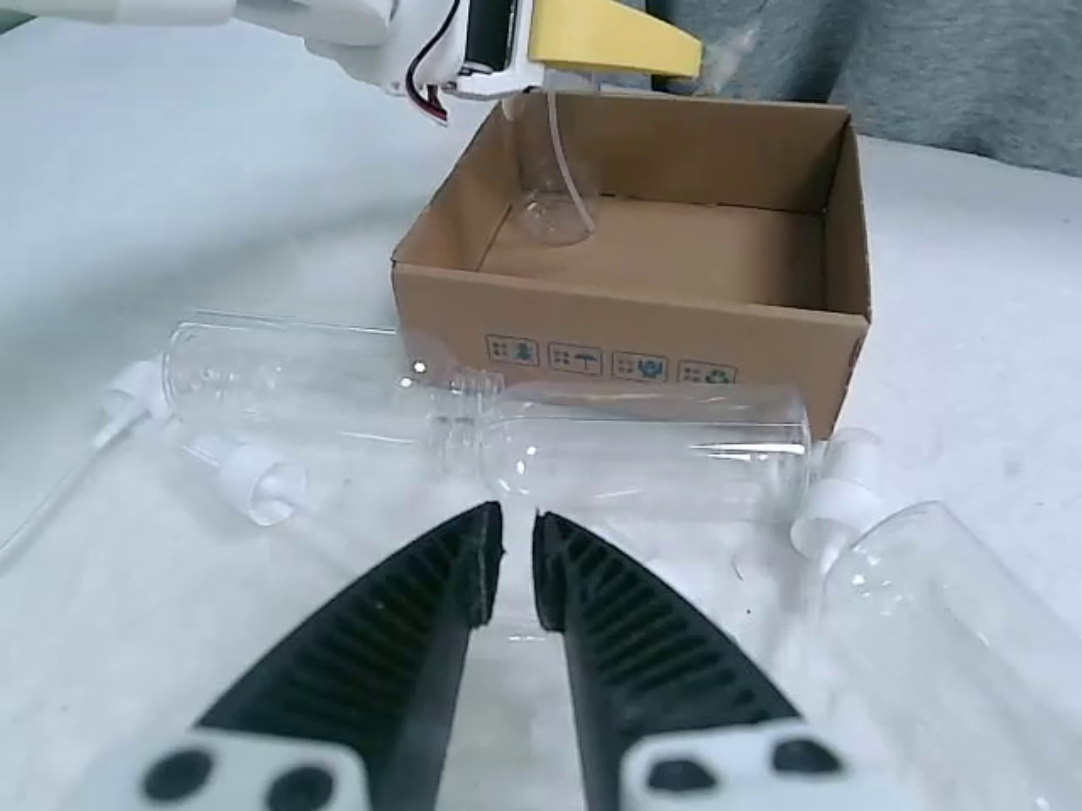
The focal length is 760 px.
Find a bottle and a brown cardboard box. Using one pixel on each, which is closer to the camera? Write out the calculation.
Bottle: pixel (611, 446), depth ≈ 27.5 cm
Brown cardboard box: pixel (719, 271), depth ≈ 36.6 cm
Depths: 27.5 < 36.6
Closer to the camera: bottle
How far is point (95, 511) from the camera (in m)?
0.266
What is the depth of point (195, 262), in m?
0.372
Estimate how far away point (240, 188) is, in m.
0.422
